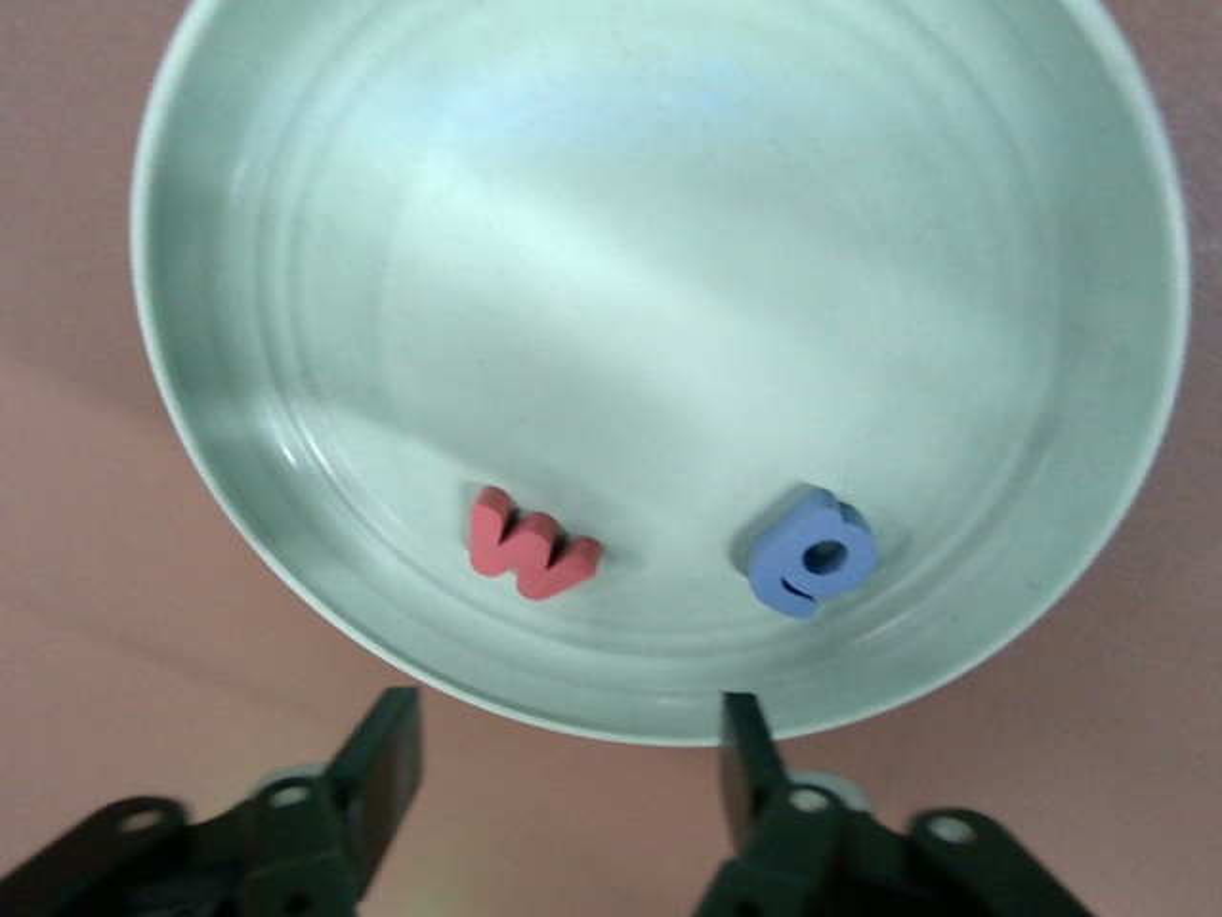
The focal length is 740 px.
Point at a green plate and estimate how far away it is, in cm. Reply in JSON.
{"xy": [631, 230], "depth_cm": 15.0}
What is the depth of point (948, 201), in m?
0.137
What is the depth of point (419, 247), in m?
0.158
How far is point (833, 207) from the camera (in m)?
0.142
